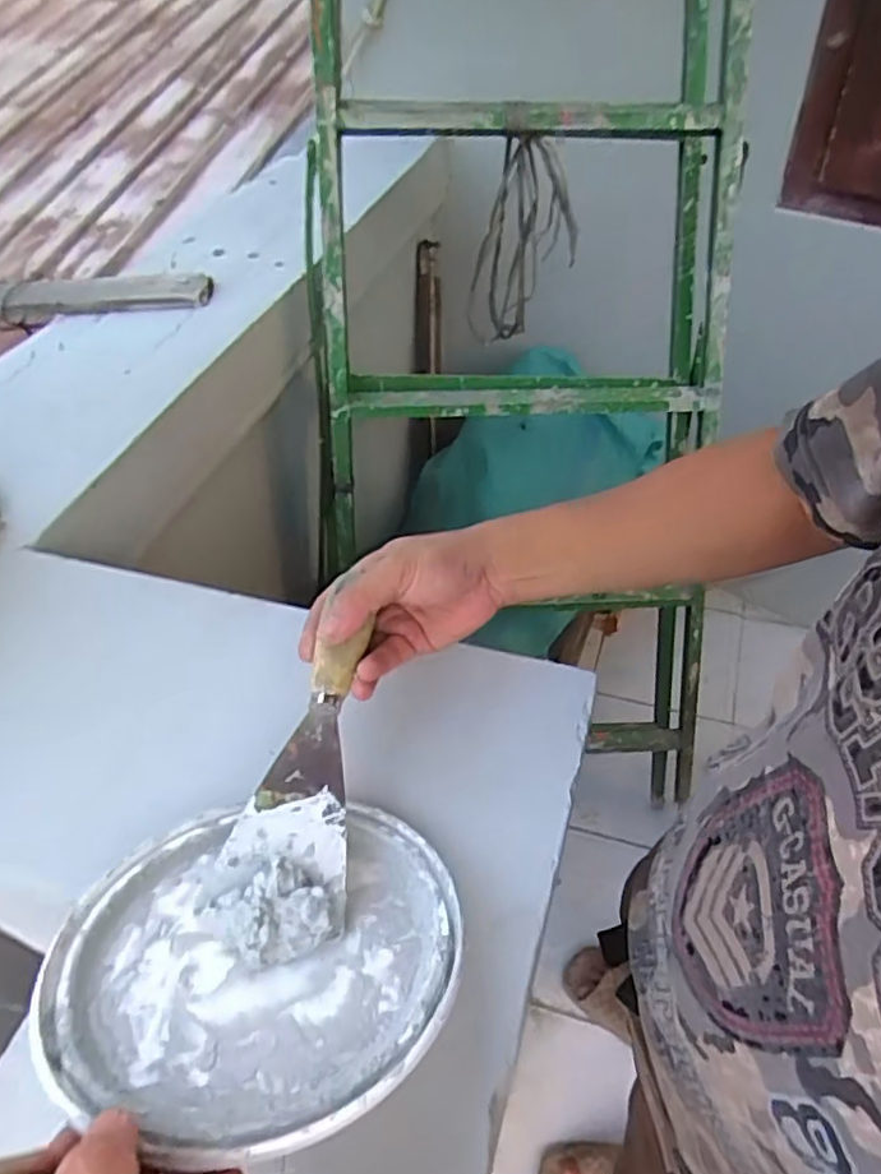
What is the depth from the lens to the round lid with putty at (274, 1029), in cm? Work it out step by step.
Edges: (34, 989), (458, 989)
True size across the view: about 19.4 cm
Size in the image = 458 - 34 = 424 px
Focal length: about 720 px
Depth = focal length * true size / size in the image = 720 * 19.4 / 424 = 32.9 cm
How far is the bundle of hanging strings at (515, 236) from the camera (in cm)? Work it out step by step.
Edges: (543, 135), (492, 341)
True size across the view: about 26.2 cm
Size in the image = sqrt((543 - 492)^2 + (341 - 135)^2) = 212 px
Depth = focal length * true size / size in the image = 720 * 26.2 / 212 = 89.0 cm
